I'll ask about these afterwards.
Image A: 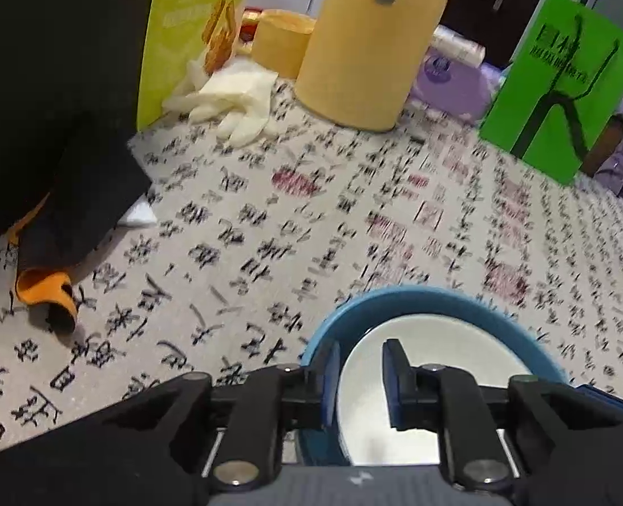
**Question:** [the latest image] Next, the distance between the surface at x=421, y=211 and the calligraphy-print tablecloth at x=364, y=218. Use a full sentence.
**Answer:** The calligraphy-print tablecloth at x=364, y=218 lies at a distance from the surface at x=421, y=211 of about 7.1 cm.

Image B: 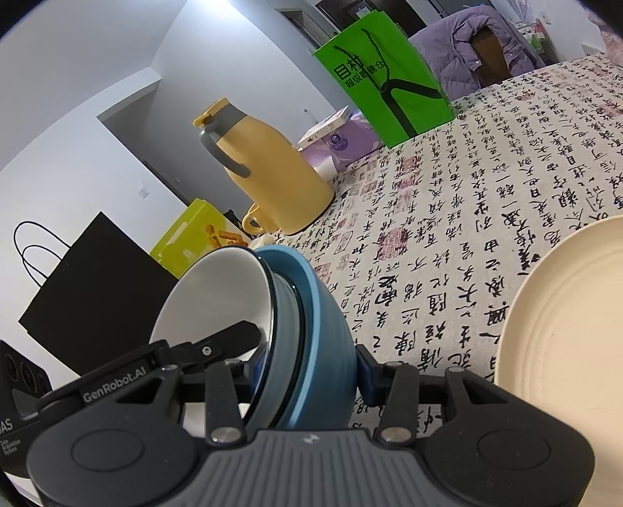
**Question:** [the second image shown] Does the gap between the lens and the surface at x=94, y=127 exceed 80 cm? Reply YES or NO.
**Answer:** YES

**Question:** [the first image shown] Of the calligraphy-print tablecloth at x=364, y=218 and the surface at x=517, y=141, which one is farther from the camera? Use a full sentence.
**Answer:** Of the surface at x=517, y=141 and the calligraphy-print tablecloth at x=364, y=218, the more distant from the viewpoint is the surface at x=517, y=141.

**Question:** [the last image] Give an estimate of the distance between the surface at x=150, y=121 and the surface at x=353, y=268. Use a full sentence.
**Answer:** Between the surface at x=150, y=121 and the surface at x=353, y=268, the distance is 430.3 cm.

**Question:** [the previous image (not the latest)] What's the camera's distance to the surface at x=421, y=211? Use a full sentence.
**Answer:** In camera coordinates, the surface at x=421, y=211 has a depth of 41.4 cm.

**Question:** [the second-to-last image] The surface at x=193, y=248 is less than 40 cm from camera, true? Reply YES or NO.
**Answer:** YES

